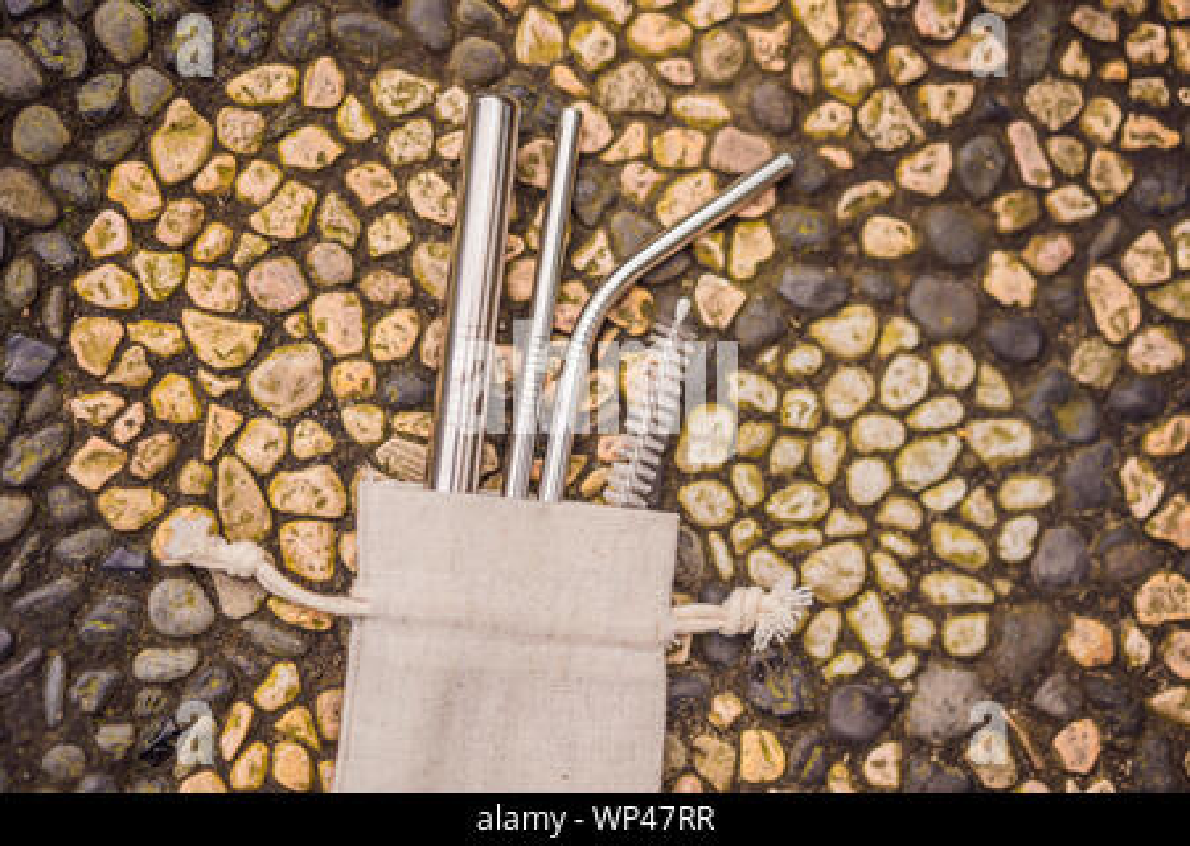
The true length of the dark gray stone near (1022, 646), not its pixel size, is 2.6 centimetres.
For the stainless steel straw near (474, 292), the width is 1.3 centimetres.
Edge to edge, the bent metal straw near (617, 292) spans 0.6 centimetres.
The maximum extent of the drawstring cord near (686, 619) is roughly 17.2 centimetres.
